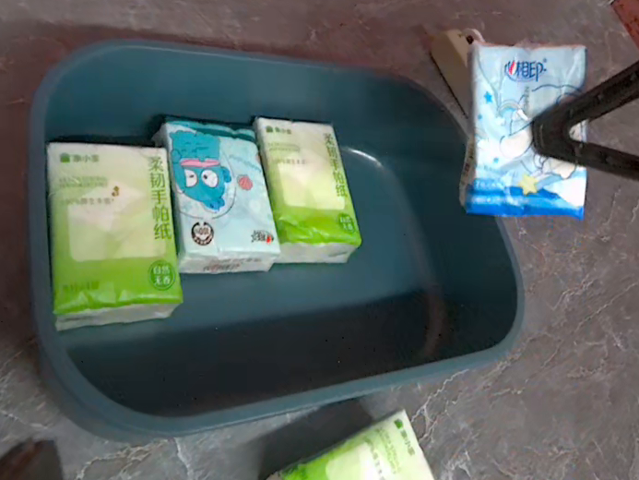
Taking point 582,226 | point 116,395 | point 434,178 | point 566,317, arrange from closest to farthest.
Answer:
1. point 116,395
2. point 434,178
3. point 566,317
4. point 582,226

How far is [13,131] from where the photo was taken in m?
0.31

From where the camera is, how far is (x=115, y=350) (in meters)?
0.29

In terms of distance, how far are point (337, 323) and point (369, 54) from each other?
21.4cm

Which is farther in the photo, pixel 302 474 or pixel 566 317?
pixel 566 317

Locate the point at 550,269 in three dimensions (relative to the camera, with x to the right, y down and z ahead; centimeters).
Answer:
(17.4, 1.7, 46.8)

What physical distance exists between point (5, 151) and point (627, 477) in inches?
16.02

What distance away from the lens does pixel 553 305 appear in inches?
17.81

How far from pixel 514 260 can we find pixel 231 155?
16.4cm

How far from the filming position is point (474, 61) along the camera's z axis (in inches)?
10.60

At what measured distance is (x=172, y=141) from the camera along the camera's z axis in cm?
31.3

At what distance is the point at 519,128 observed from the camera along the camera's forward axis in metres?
0.27

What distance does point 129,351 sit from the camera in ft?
0.97

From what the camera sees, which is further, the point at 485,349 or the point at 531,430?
the point at 531,430

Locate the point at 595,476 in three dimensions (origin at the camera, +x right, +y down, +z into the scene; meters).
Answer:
(0.172, 0.132, 0.407)

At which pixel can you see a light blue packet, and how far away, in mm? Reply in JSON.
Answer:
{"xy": [510, 89], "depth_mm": 269}

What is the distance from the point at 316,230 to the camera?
336 mm

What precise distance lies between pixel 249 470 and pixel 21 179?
16.5cm
